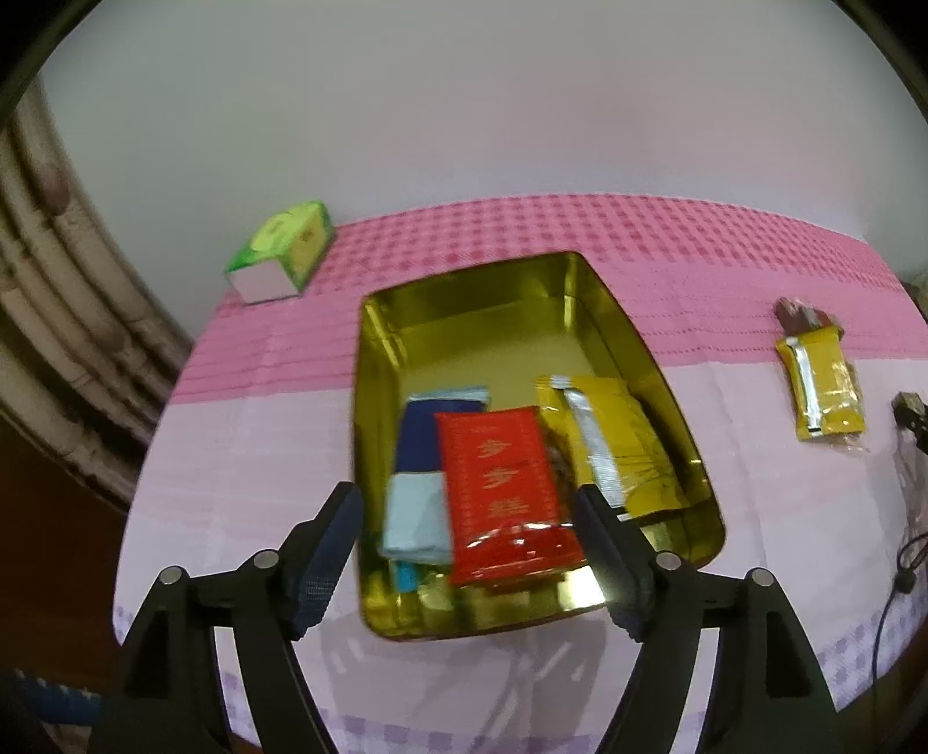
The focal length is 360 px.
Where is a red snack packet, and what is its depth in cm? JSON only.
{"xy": [507, 527], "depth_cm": 14.5}
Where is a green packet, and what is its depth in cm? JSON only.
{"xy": [288, 247], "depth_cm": 33.8}
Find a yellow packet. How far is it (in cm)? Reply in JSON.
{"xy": [597, 425], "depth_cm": 18.3}
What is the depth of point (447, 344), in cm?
28.1
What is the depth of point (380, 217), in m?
0.446
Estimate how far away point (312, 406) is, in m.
0.271
